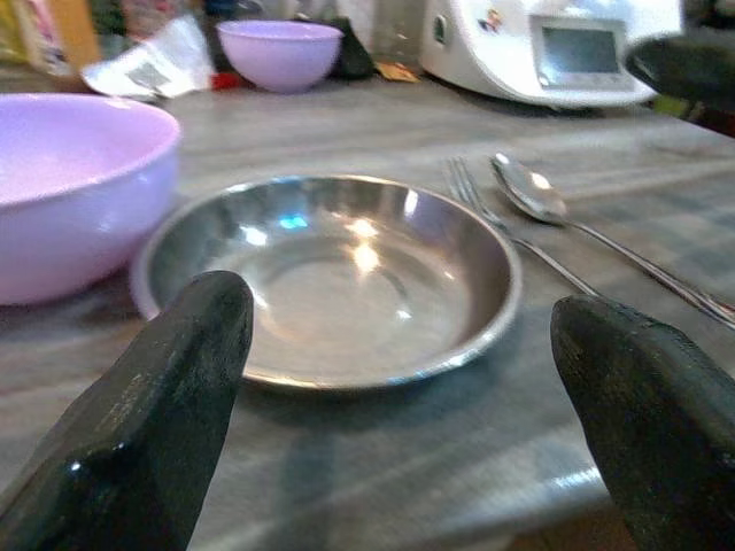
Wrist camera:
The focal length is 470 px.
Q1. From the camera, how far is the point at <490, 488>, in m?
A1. around 0.149m

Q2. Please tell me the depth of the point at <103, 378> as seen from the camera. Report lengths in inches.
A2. around 2.5in

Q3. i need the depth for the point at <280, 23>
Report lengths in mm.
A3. around 586mm

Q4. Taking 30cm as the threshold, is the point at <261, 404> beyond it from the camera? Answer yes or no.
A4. no

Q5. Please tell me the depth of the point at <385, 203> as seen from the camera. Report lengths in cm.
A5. around 25.3cm

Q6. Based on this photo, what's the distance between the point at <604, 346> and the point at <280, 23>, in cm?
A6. around 62.2cm

